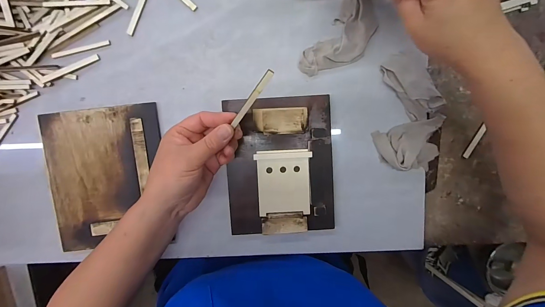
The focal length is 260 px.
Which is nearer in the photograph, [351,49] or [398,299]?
[351,49]

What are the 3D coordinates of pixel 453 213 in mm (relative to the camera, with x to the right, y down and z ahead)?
(277, 92, 392)

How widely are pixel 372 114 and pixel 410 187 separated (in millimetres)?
121

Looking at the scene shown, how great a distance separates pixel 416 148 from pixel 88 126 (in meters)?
0.447

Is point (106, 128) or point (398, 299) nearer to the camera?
point (106, 128)

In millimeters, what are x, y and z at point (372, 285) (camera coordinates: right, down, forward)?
(444, 588, 1140)

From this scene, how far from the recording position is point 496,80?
0.716 ft

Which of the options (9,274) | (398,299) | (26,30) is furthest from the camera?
(398,299)

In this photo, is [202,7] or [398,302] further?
[398,302]

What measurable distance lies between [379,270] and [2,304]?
125.2 cm

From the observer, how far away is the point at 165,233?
0.289 metres

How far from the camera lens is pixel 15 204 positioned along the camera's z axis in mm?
395

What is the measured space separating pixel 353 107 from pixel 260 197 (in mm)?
182

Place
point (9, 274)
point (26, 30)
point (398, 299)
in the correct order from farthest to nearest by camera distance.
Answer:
point (398, 299) → point (9, 274) → point (26, 30)

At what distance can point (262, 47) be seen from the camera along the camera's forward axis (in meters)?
0.351

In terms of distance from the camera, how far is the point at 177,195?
26.3cm

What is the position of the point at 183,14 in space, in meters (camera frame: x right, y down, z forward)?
(-0.119, -0.185, 0.343)

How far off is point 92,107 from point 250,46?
23.3cm

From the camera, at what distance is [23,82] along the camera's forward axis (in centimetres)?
34.0

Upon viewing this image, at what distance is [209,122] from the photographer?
27.6 centimetres

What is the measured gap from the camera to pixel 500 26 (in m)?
0.211

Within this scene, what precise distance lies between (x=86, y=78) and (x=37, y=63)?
62 millimetres

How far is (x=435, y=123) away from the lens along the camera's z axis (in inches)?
14.38
